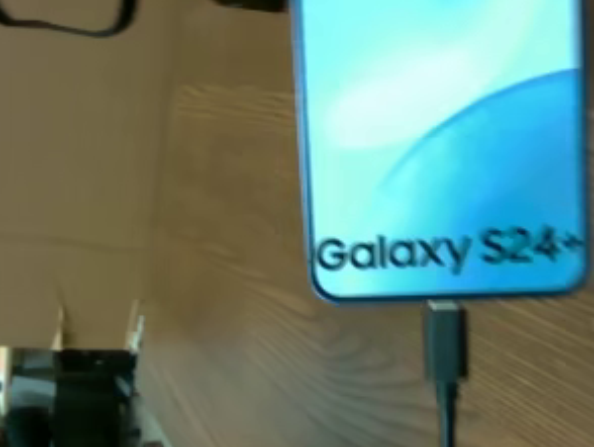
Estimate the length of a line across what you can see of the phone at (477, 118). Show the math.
True span ~ 7.3 cm
Edge pixels: (300, 123), (585, 115)
Span in pixels = sqrt((585 - 300)**2 + (123 - 115)**2) = 285 px
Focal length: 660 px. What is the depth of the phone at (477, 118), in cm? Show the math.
Distance from the camera = focal length * true span / span in pixels = 660 * 7.3 / 285 = 16.9 cm
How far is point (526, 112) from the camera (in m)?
0.164
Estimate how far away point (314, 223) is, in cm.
18.3
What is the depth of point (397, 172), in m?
0.175
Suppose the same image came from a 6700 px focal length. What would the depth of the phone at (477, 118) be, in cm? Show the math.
Distance from the camera = focal length * true span / span in pixels = 6700 * 7.3 / 285 = 171.6 cm
